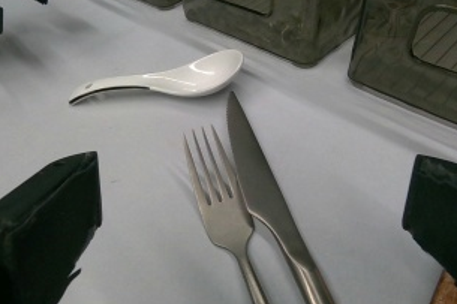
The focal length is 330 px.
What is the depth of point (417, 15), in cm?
16.5
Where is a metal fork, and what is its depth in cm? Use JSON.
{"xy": [228, 223], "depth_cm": 15.7}
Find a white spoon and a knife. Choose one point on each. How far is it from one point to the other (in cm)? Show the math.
White spoon: pixel (195, 80), depth ≈ 22.6 cm
Knife: pixel (268, 208), depth ≈ 15.9 cm
Offset across the image ≈ 8.5 cm
Depth offset = 22.6 − 15.9 = 6.7 cm
Total distance = √(offset across the image² + depth offset²) = √(8.5² + 6.7²) = 10.8 cm
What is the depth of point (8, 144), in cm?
22.4
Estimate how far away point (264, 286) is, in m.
0.137
